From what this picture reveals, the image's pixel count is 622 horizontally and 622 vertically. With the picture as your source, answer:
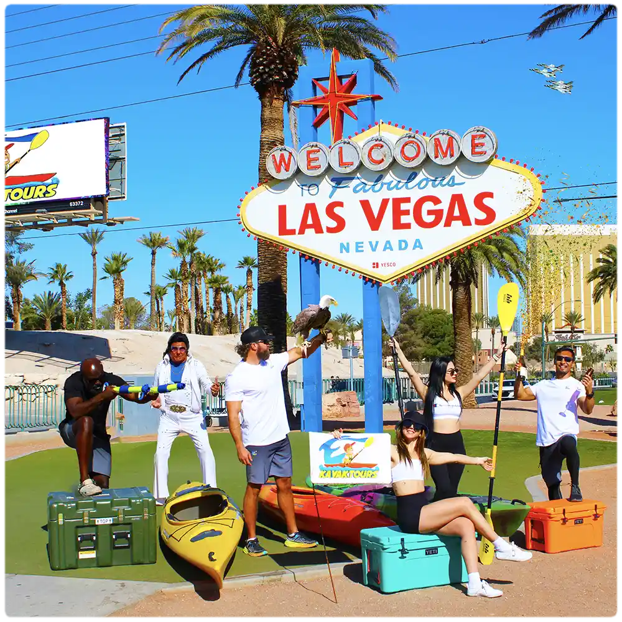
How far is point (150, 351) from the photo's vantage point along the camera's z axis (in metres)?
42.0

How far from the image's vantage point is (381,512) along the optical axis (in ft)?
23.3

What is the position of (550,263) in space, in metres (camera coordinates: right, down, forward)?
(8.46, -1.68, 26.39)

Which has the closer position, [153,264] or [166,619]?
[166,619]

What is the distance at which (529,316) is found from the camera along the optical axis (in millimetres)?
22266

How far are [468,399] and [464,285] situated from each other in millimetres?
4609

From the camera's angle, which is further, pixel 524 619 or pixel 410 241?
pixel 410 241

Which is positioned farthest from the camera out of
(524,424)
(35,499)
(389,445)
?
(524,424)

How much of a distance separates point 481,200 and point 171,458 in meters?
7.82

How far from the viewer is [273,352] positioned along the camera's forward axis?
20.8 meters

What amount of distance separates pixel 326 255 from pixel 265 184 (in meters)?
1.36

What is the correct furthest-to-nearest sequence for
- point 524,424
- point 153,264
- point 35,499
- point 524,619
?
point 153,264 > point 524,424 > point 35,499 > point 524,619

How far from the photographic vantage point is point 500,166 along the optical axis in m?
9.76

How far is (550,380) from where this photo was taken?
7895 millimetres

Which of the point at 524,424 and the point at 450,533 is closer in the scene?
the point at 450,533

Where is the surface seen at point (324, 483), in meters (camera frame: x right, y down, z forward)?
(0.12, 1.46, 6.32)

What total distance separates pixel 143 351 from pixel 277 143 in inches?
955

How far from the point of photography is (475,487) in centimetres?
1025

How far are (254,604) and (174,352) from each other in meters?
3.40

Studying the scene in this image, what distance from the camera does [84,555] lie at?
257 inches

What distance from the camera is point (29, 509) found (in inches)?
361

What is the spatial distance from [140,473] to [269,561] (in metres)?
6.04

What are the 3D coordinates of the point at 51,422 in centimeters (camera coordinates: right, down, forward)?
(-745, 320, 2141)
